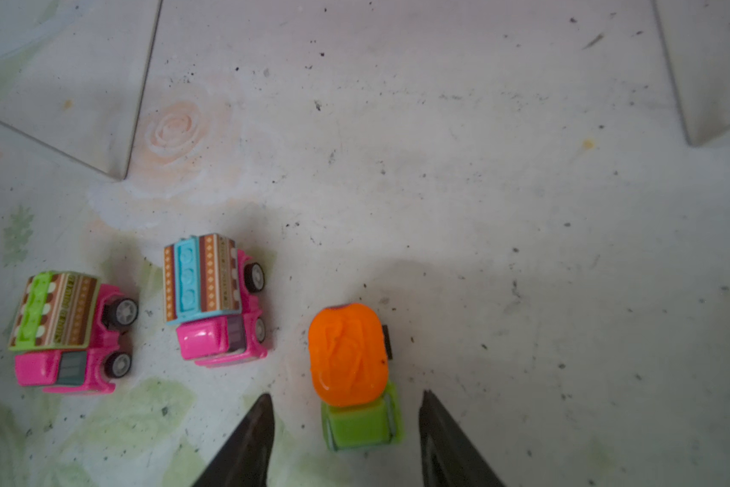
Measured from the fingertips, the pink truck located at (73, 317) is twelve centimetres away.
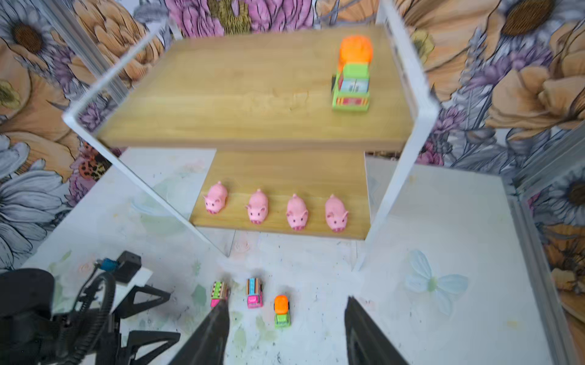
Measured from the fingertips, the pink pig located at (336, 213) is twenty-one centimetres away.
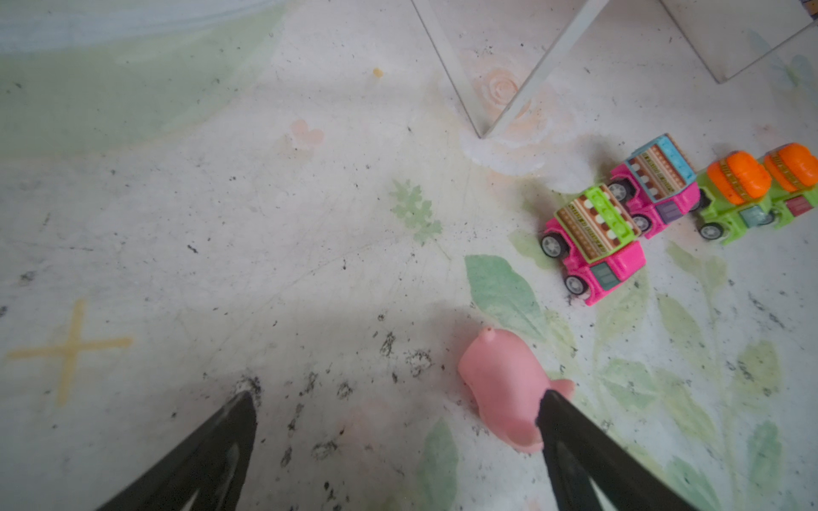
Measured from the fingertips, the pink pig located at (501, 371) is four centimetres away.
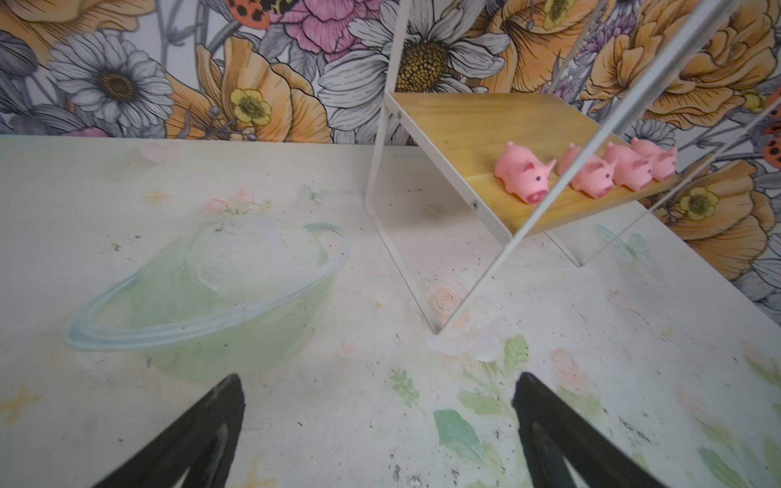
Measured from the fingertips, the small pink plastic pig located at (522, 171) is eighteen centimetres away.
